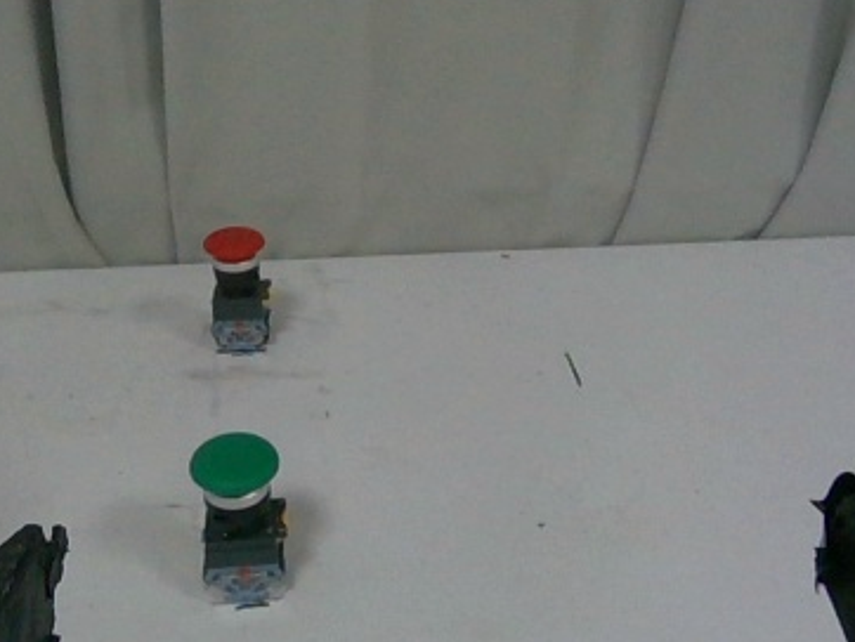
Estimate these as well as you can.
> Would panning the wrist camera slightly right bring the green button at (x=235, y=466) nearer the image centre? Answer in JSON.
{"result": "no"}
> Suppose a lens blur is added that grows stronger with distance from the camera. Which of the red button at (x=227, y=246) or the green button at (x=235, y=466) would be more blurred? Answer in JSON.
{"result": "the red button"}
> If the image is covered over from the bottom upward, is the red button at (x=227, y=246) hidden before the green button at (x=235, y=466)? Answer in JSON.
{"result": "no"}
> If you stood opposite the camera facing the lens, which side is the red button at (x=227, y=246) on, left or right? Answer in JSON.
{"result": "right"}
